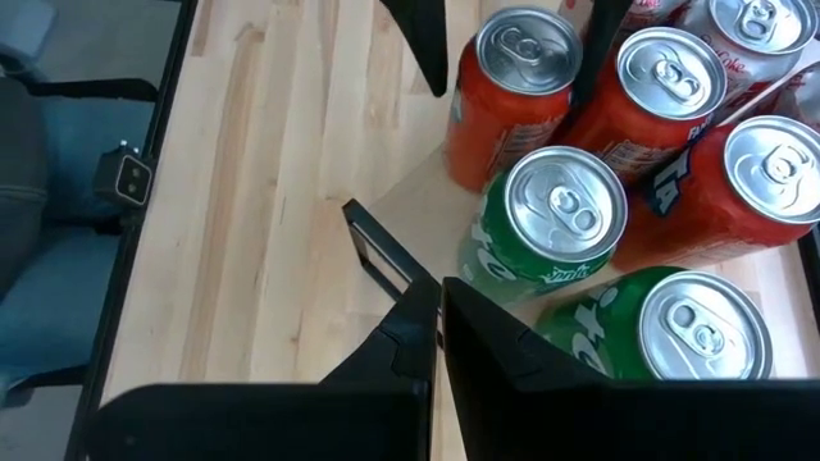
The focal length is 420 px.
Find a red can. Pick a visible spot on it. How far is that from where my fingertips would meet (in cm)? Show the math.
Where the fingertips would meet: pixel (448, 298), depth ~ 10.9 cm
Red can: pixel (727, 204), depth ~ 19.3 cm
Ahead = object depth - fingertip depth = 19.3 - 10.9 = 8.4 cm
Right of the fingertips ~ 13.8 cm
Down from the fingertips ~ -2.9 cm
Straight-line distance = sqrt(ahead**2 + right**2 + down**2) = sqrt(8.4**2 + 13.8**2 + (-2.9)**2) = 16.4 cm
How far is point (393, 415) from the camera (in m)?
0.037
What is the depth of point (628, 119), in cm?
20.8
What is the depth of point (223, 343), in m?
0.421
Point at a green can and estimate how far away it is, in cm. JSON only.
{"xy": [668, 324], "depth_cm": 16.8}
